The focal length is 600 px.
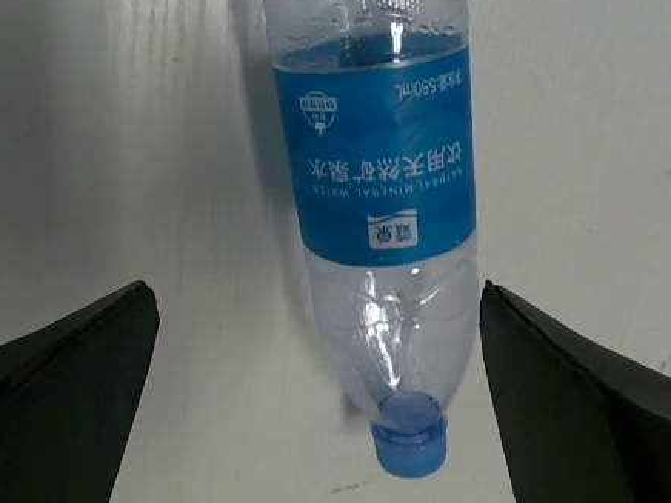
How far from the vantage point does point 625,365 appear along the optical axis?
9.3 cm

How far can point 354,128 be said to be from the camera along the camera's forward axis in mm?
176

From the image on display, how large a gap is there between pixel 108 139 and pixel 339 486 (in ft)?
0.702

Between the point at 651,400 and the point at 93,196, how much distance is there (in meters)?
0.189

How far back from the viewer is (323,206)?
0.636 ft

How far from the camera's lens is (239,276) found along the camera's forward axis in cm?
24.7

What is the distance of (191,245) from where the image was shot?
233mm

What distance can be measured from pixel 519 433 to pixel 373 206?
89mm

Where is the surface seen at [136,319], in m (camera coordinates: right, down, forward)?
(-0.044, 0.015, 0.135)

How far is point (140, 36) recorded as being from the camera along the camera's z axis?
0.195 meters

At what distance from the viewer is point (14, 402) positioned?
0.086 metres

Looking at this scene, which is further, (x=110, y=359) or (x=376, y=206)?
(x=376, y=206)

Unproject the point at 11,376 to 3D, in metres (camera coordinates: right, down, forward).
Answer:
(-0.045, 0.017, 0.085)

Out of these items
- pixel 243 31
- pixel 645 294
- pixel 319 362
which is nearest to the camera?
pixel 243 31

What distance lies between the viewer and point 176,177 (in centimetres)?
22.0

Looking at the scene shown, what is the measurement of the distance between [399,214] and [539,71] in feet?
0.378

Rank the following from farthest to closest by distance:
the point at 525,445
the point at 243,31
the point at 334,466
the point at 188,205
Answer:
the point at 334,466, the point at 188,205, the point at 243,31, the point at 525,445

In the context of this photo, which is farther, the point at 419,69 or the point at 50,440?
the point at 419,69

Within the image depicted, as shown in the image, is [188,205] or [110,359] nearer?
[110,359]

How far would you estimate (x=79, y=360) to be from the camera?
10.6 centimetres

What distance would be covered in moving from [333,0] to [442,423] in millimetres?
183

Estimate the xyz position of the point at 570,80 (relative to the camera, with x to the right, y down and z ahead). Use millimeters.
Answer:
(104, -76, 262)

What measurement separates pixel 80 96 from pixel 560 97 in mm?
197
